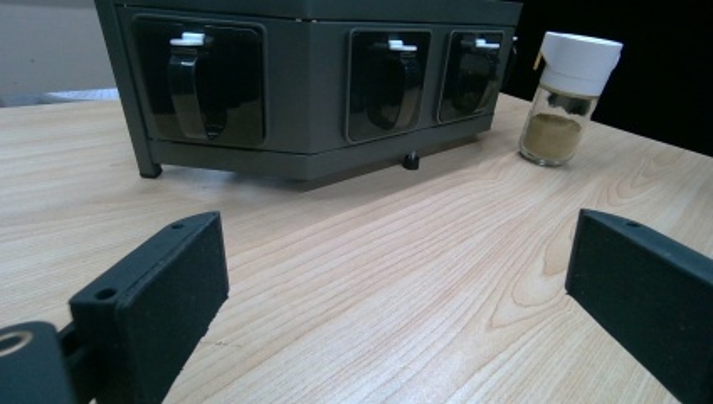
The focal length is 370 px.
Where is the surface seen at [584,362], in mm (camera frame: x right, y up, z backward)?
(110, -77, -174)

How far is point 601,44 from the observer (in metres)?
0.312

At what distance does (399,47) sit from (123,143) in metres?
0.259

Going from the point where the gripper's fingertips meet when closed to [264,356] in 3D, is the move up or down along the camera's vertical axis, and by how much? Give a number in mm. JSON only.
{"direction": "down", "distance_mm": 59}

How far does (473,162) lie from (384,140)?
0.123 m

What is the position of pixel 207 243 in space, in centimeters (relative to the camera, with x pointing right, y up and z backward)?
(-3.4, -0.9, -8.3)

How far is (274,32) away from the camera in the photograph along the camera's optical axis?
0.222 metres

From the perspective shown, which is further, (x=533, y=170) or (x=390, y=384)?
(x=533, y=170)

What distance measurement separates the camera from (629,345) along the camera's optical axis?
3.13 inches

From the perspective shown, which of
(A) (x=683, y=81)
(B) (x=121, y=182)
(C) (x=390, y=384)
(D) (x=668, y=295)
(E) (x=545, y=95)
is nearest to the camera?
(D) (x=668, y=295)

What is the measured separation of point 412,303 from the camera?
19.6 centimetres

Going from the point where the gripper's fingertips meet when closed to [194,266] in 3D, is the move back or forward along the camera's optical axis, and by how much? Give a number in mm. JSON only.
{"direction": "back", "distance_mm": 36}

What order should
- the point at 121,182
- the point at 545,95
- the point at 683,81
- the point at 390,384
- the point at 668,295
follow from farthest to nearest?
1. the point at 683,81
2. the point at 545,95
3. the point at 121,182
4. the point at 390,384
5. the point at 668,295

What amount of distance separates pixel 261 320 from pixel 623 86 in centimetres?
104.2

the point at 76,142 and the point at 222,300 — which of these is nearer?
the point at 222,300

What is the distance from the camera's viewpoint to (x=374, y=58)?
0.255 m

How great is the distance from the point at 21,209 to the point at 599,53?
45.5 centimetres

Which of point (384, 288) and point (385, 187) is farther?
point (385, 187)

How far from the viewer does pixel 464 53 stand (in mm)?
315

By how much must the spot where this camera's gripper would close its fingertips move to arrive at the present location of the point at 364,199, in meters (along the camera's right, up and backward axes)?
(-0.004, 0.010, -0.175)

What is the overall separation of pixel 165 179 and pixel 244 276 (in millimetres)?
134

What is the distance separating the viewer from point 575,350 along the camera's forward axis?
0.590 ft

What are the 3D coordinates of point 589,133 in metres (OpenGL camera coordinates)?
(0.339, 0.100, -0.528)

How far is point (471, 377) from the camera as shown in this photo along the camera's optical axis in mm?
160

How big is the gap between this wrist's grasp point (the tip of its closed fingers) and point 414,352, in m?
0.084

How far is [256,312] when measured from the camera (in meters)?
0.179

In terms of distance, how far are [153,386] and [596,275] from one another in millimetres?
98
